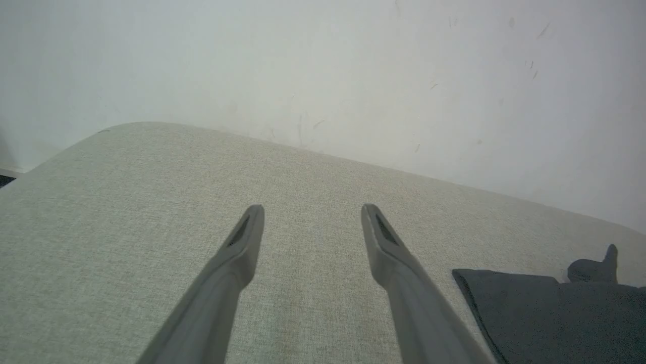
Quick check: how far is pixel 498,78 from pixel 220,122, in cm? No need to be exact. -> 57
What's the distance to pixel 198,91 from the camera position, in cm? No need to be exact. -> 50
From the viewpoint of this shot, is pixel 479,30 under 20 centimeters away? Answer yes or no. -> No
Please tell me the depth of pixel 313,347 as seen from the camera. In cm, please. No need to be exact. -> 16
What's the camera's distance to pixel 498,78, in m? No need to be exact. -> 0.46
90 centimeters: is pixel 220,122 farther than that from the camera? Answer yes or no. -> No
